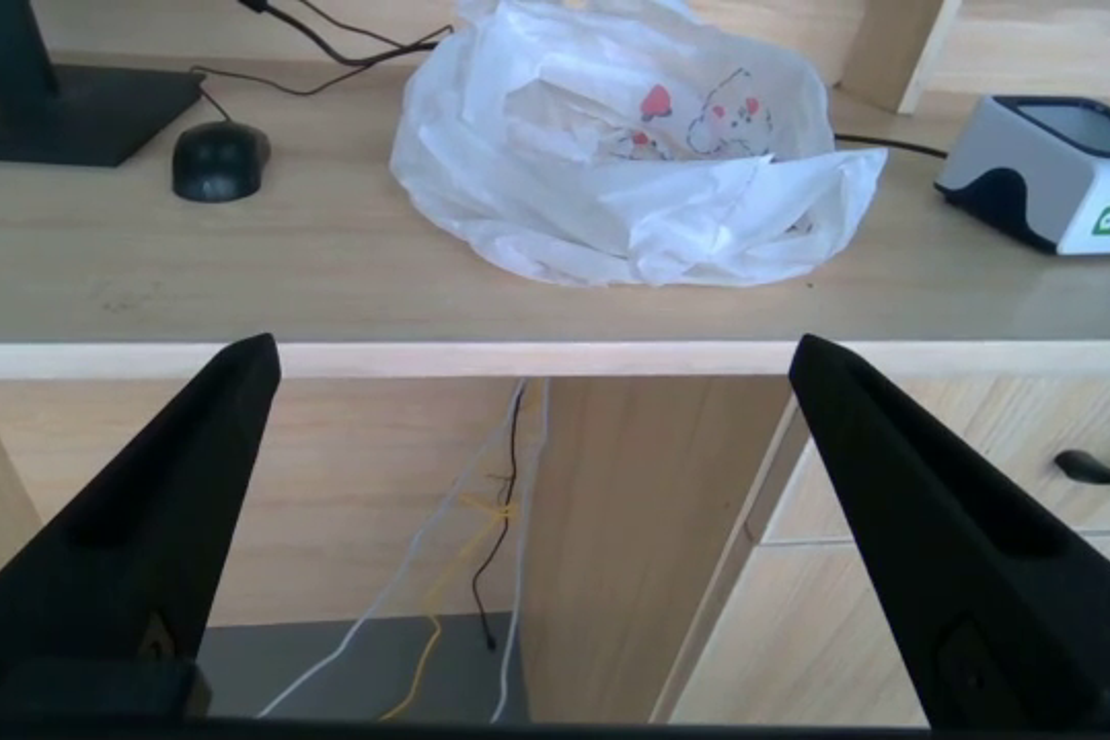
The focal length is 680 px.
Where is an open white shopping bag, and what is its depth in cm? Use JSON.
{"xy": [625, 134], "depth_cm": 51.6}
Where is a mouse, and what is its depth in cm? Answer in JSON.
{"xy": [218, 159], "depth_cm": 39.8}
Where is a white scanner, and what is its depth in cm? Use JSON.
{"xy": [1067, 175], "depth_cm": 39.1}
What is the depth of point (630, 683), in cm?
61.9
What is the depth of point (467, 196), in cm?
35.4
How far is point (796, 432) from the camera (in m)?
0.36
